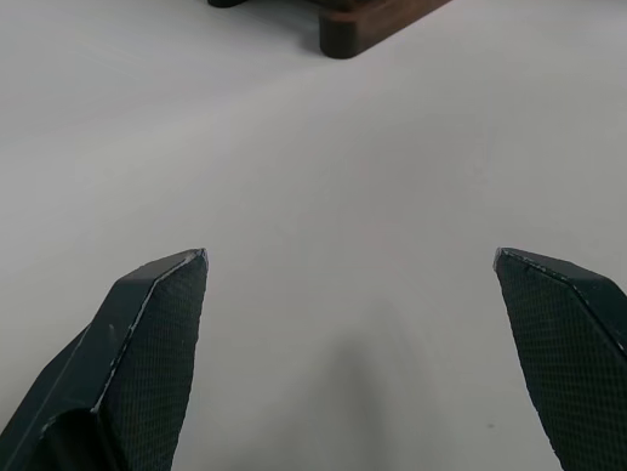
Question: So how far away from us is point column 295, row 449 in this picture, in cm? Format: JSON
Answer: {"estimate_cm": 11.5}

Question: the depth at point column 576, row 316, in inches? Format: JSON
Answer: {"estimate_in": 2.9}

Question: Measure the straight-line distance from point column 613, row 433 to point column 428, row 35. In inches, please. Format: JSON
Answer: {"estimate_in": 9.2}

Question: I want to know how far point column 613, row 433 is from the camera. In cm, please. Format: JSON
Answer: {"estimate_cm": 6.6}

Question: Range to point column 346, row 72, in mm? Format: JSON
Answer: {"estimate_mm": 234}

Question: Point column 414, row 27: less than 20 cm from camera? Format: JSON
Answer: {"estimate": false}

